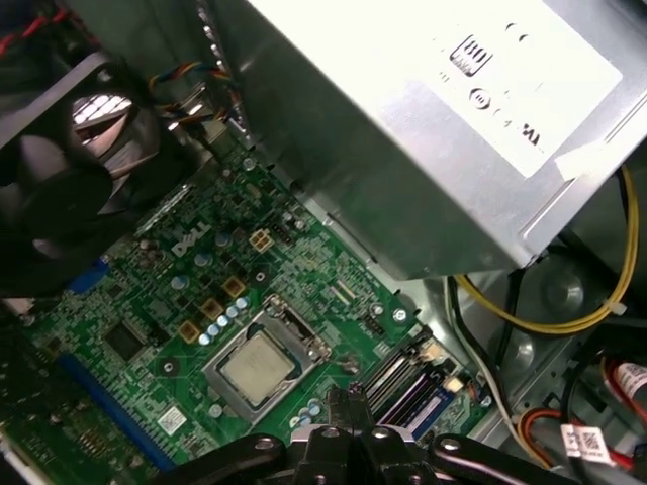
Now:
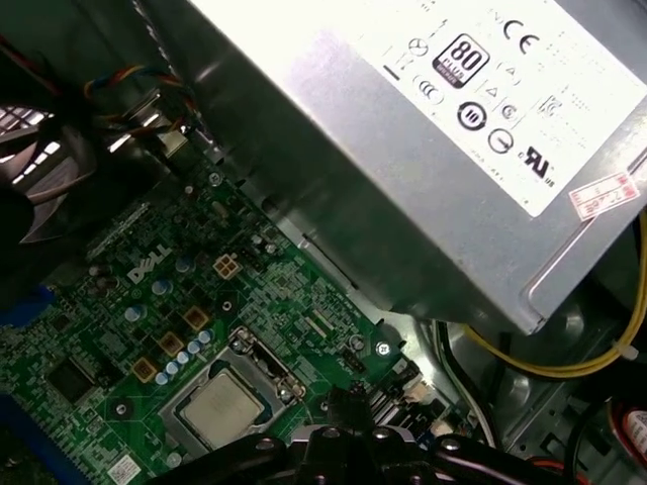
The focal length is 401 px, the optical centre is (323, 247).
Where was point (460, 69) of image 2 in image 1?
[470, 62]
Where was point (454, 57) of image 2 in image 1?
[466, 52]
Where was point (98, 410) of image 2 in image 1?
[148, 368]
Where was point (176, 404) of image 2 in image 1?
[217, 362]
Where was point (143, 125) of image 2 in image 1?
[189, 115]
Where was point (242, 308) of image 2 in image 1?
[273, 278]
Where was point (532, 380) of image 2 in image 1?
[535, 344]
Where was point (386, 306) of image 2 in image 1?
[403, 277]
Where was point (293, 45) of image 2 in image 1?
[339, 45]
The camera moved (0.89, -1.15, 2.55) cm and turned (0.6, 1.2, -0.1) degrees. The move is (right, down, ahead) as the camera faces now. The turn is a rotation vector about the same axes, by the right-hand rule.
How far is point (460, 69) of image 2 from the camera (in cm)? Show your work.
Match in image 1: (470, 62)
Lens distortion: small
With the camera's turn undone = (470, 62) rotated by (-0.6, -1.2, 0.1) degrees = (460, 69)
Shift in x = 460 - 460 = 0 px, too small to triangulate
Estimated depth ≈ 8.9 cm
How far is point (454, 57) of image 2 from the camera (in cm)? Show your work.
Match in image 1: (466, 52)
Lens distortion: small
With the camera's turn undone = (466, 52) rotated by (-0.6, -1.2, 0.1) degrees = (456, 59)
Shift in x = 456 - 454 = 2 px, too small to triangulate
Estimated depth ≈ 8.9 cm
